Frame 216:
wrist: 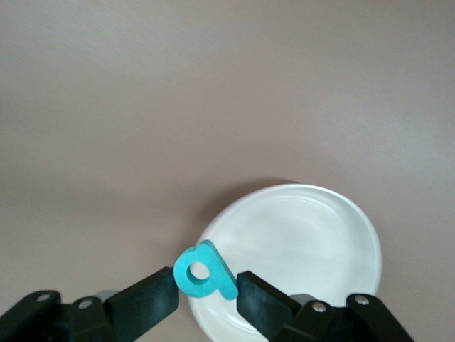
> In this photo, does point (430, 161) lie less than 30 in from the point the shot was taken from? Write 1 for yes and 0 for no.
1
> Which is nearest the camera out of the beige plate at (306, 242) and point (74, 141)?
point (74, 141)
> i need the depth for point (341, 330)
3.7 in
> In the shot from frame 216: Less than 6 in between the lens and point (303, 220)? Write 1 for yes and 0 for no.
0
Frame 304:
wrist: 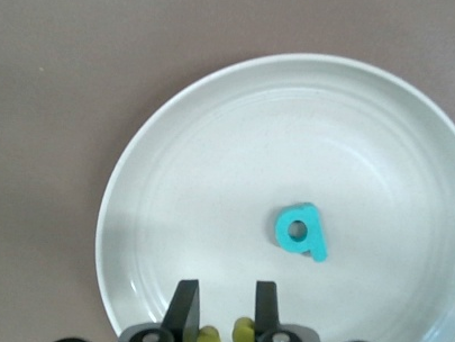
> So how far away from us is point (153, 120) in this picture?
8.1 in
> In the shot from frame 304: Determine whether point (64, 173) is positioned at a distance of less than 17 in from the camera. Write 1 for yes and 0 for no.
1
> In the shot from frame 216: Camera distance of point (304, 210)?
11.1 in
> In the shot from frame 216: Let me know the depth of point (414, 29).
10.5 in
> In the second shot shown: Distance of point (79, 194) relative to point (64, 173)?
0.5 in
